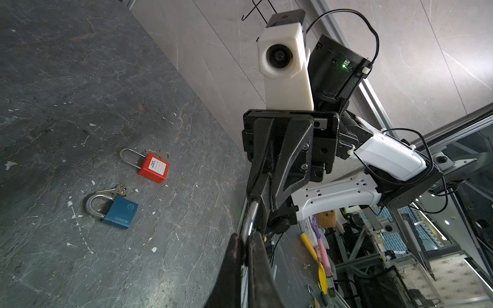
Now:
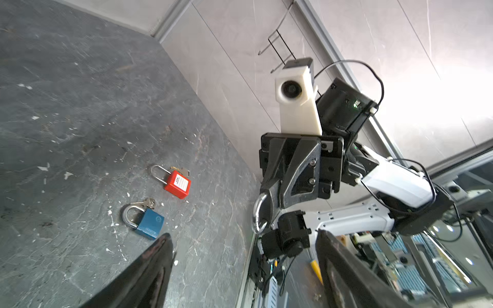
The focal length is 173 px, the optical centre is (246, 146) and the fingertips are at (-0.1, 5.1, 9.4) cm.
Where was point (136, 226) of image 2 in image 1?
[104, 216]
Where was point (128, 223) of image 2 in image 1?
[93, 214]
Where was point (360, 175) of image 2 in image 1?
[353, 147]
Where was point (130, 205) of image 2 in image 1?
[96, 194]
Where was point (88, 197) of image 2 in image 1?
[39, 189]
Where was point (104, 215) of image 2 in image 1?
[63, 207]
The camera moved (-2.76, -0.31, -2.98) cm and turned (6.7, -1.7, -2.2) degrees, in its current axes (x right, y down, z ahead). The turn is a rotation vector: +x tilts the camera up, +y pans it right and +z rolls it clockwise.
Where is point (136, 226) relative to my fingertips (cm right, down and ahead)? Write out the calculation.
In image 1: (104, 216)
Lens distortion: small
Corrected for the turn = (104, 216) rotated by (-6.7, 1.7, 2.2) degrees = (102, 233)
Disparity in x = 102 − 136 = -34 px
Pixels from centre = 102 − 246 = -144 px
Depth = (focal length × move right − pixels from centre × move ahead) / disparity = (173 × (-2.76) − (-144) × (-2.98)) / (-34) = (-477.48 − 429.12) / (-34) = -906.6 / (-34) = 26.7 cm
Right of the camera ≈ -17.0 cm
Down from the camera ≈ 11.6 cm
Offset = (right, down, depth) − fingertips = (-17.0, 11.6, 26.7) − (-0.1, 5.1, 9.4) = (-16.9, 6.5, 17.3) cm
Would the fingertips close on that exact spot? no
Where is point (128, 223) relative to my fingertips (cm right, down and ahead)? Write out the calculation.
In image 1: (93, 214)
Lens distortion: small
Corrected for the turn = (93, 214) rotated by (-6.7, 1.7, 2.2) degrees = (91, 230)
Disparity in x = 91 − 128 = -37 px
Pixels from centre = 91 − 246 = -155 px
Depth = (focal length × move right − pixels from centre × move ahead) / disparity = (173 × (-2.76) − (-155) × (-2.98)) / (-37) = (-477.48 − 461.9) / (-37) = -939.38 / (-37) = 25.4 cm
Right of the camera ≈ -17.4 cm
Down from the camera ≈ 10.8 cm
Offset = (right, down, depth) − fingertips = (-17.4, 10.8, 25.4) − (-0.1, 5.1, 9.4) = (-17.3, 5.7, 16.0) cm
Would the fingertips close on that exact spot? no
